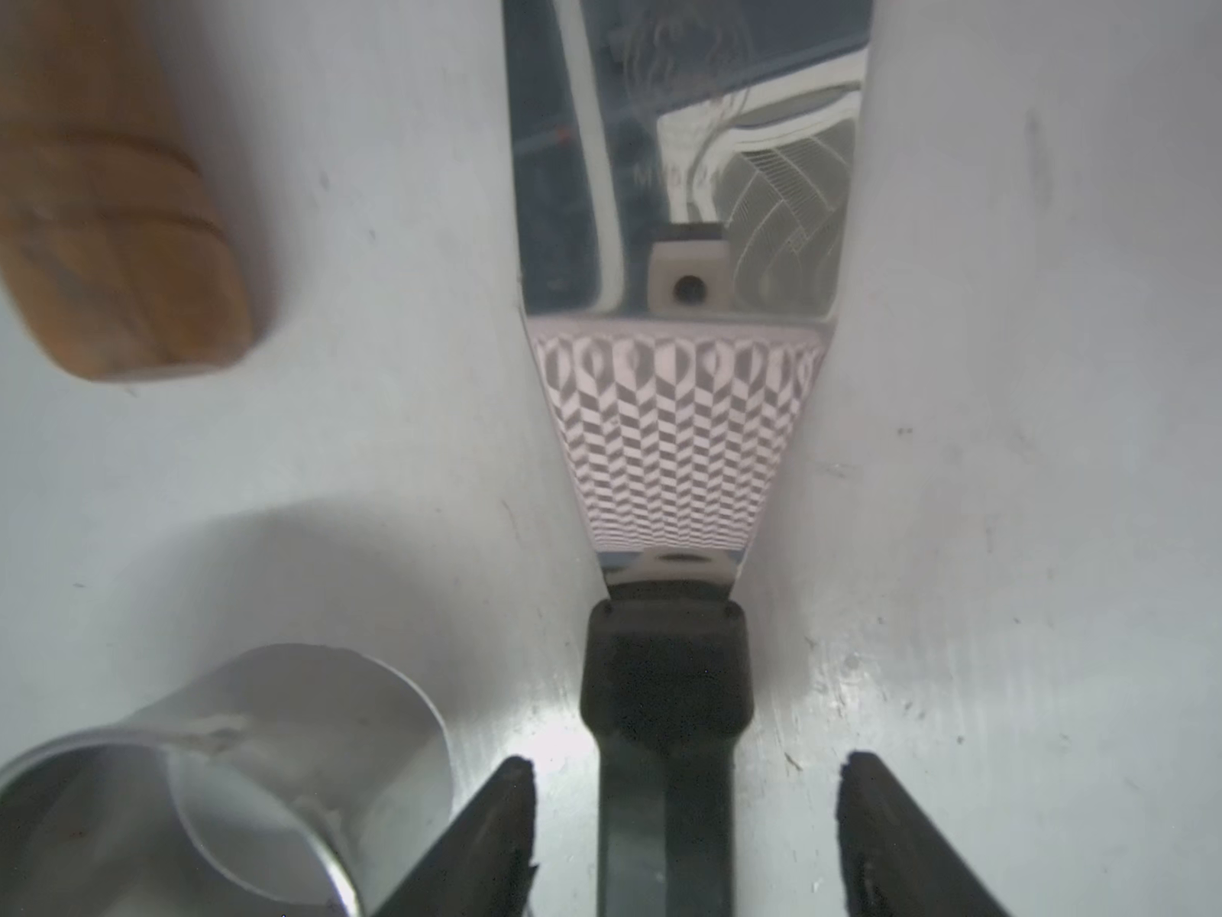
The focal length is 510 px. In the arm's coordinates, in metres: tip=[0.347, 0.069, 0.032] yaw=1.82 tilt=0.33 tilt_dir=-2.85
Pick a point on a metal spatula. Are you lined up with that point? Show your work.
Metal spatula: pixel (680, 445)
Where the gripper would land: (667, 769)
Gap right in the image ≈ 0.003 m
Gap up in the image ≈ 0.055 m
Image right, in the arm's axes = (cos(yaw), sin(yaw)) = (cos(1.82), sin(1.82)) = (-0.247, 0.969)
Image up, in the arm's axes = (-sin(yaw), cos(yaw)) = (-0.969, -0.247)
Move = gap right · image right + gap up · image up = 0.003 · (-0.247, 0.969) + 0.055 · (-0.969, -0.247) = (-0.054, -0.011) m
Target = tip + move = (0.347, 0.069) + (-0.054, -0.011) = (0.293, 0.058) m
Distance to move = √((-0.054)² + (-0.011)²) = 0.055 m
Lined up (within 0.02 m)? 0.055 ≥ 0.02, so no
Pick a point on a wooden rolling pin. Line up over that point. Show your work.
Wooden rolling pin: pixel (100, 223)
Where the gripper would land: (667, 769)
Gap right in the image ≈ -0.085 m
Gap up in the image ≈ 0.087 m
Image right, in the arm's axes = (cos(yaw), sin(yaw)) = (cos(1.82), sin(1.82)) = (-0.247, 0.969)
Image up, in the arm's axes = (-sin(yaw), cos(yaw)) = (-0.969, -0.247)
Move = gap right · image right + gap up · image up = -0.085 · (-0.247, 0.969) + 0.087 · (-0.969, -0.247) = (-0.063, -0.104) m
Target = tip + move = (0.347, 0.069) + (-0.063, -0.104) = (0.284, -0.035) m
Distance to move = √((-0.063)² + (-0.104)²) = 0.122 m
Lined up before the move (within 0.02 m)? 0.122 ≥ 0.02, so no
